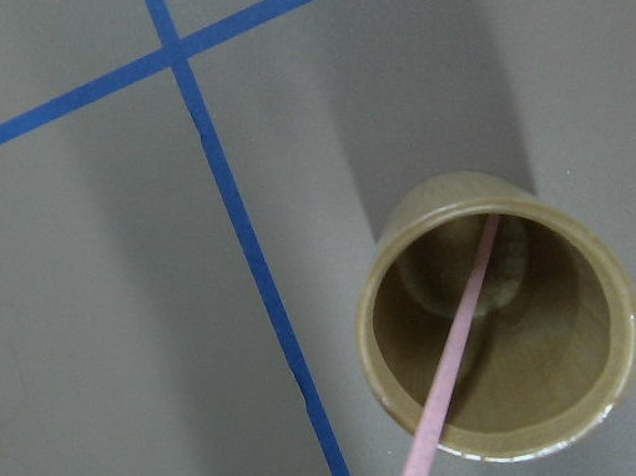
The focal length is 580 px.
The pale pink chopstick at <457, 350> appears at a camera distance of 19.5 centimetres.
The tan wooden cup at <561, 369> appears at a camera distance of 19.6 centimetres.
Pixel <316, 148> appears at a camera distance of 29.4 centimetres.
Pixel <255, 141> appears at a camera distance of 29.8 centimetres.
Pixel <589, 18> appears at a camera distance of 26.3 centimetres.
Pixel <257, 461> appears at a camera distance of 33.3 centimetres.
